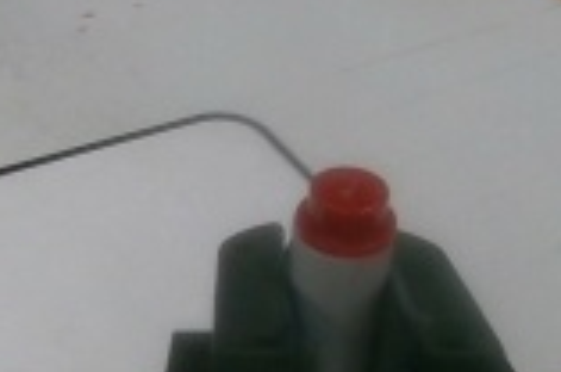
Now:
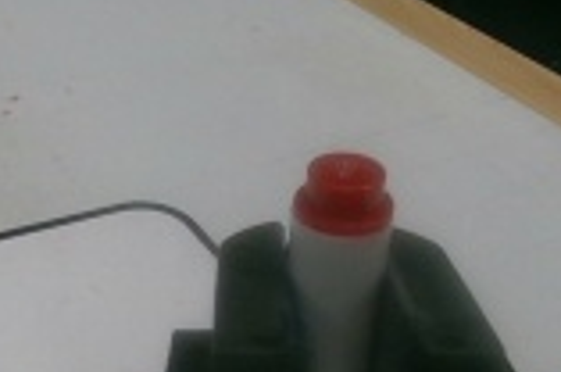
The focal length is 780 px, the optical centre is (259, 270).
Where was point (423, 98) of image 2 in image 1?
[481, 6]
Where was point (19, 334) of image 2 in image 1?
[119, 236]
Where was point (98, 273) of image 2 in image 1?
[184, 180]
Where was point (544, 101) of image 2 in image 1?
out of view
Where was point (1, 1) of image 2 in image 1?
out of view
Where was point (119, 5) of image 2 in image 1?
out of view
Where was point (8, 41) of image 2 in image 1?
out of view
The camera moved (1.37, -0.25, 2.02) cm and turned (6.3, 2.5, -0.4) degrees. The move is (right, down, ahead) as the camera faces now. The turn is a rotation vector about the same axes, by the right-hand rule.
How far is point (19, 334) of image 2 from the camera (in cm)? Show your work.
Same point in image 1: (119, 236)
Lens distortion: small
Without the rotation = (119, 236) rotated by (-6.3, -2.5, 0.4) degrees = (83, 321)
Shift in x = 83 - 19 = 64 px
Pixels from centre = 83 - 259 = -176 px
Depth = (focal length * move right - pixels from centre * move ahead) / shift = (780 * 1.37 - (-176) * 2.02) / 64 = (1068.6 - (-355.52)) / 64 = 1424.12 / 64 = 22.3 cm
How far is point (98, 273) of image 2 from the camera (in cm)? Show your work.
Same point in image 1: (184, 180)
Lens distortion: small
Without the rotation = (184, 180) rotated by (-6.3, -2.5, 0.4) degrees = (150, 265)
Shift in x = 150 - 98 = 52 px
Pixels from centre = 150 - 259 = -109 px
Depth = (focal length * move right - pixels from centre * move ahead) / shift = (780 * 1.37 - (-109) * 2.02) / 52 = (1068.6 - (-220.18)) / 52 = 1288.78 / 52 = 24.8 cm
